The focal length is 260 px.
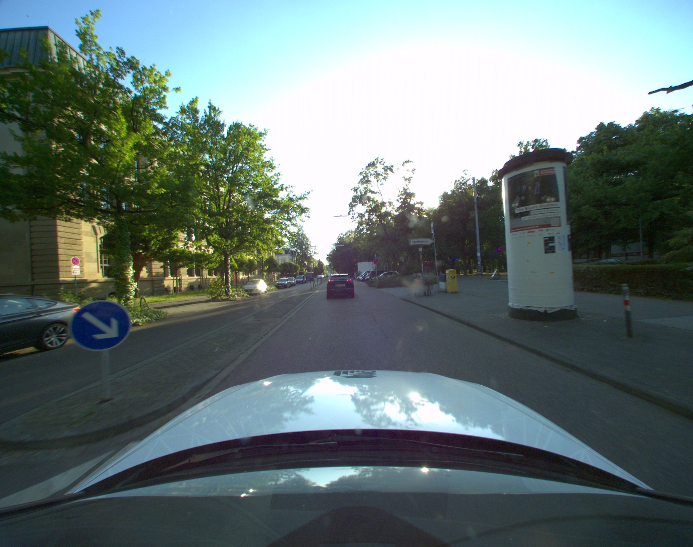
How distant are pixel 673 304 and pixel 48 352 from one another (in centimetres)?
1614

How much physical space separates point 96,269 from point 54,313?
19404mm

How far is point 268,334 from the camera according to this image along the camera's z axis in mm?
6765

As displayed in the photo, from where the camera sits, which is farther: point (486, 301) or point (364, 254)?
point (364, 254)

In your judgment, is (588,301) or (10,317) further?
(588,301)

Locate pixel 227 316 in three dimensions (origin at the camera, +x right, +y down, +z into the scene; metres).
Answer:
(-5.14, 1.80, 10.76)

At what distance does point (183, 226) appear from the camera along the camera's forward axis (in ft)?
44.9

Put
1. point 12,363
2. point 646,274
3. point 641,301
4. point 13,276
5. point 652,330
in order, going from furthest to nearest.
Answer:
1. point 13,276
2. point 646,274
3. point 641,301
4. point 12,363
5. point 652,330

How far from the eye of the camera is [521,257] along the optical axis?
266 inches

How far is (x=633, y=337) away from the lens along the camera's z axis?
15.2ft

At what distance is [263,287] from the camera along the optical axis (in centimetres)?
2583

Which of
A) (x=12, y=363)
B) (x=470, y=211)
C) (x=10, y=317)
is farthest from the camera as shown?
(x=470, y=211)

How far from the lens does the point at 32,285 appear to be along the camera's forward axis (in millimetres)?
18102

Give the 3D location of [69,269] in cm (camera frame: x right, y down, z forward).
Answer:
(-2040, -14, 1880)

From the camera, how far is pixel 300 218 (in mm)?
26446

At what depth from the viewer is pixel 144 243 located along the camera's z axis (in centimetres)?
1863

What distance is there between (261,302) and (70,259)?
1518cm

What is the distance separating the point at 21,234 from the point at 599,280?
3431cm

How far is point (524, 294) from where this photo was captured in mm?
6749

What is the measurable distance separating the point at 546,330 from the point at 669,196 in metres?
16.8

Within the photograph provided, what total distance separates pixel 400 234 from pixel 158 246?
23.6 m

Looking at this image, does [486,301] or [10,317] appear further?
[486,301]

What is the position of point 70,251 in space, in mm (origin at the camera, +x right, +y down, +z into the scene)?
(-20505, -1452, 18925)
